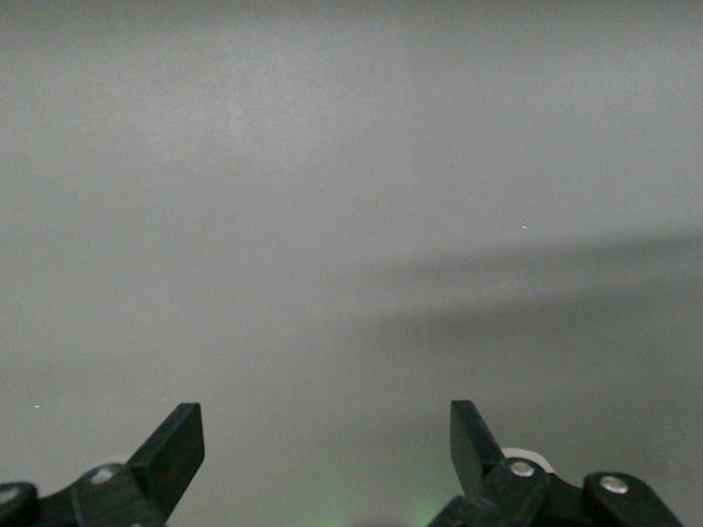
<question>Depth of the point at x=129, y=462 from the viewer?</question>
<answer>0.11 m</answer>
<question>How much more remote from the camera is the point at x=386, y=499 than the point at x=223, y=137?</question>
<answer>0.12 m</answer>
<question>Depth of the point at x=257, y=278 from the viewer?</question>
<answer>0.56 m</answer>
